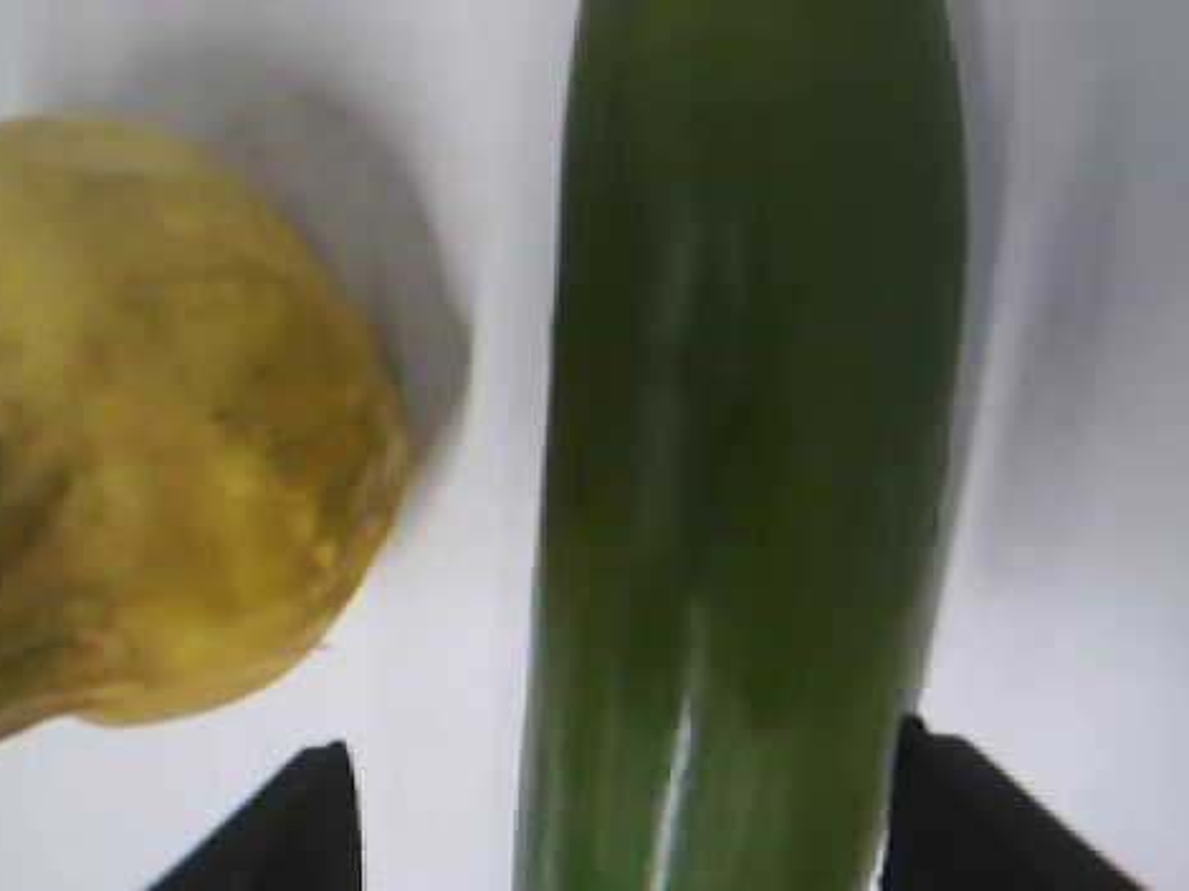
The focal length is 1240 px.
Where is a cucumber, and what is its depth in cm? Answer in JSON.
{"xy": [757, 327], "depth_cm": 12.6}
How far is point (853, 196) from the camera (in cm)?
12.5
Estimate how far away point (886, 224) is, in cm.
12.7
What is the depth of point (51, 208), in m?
0.13
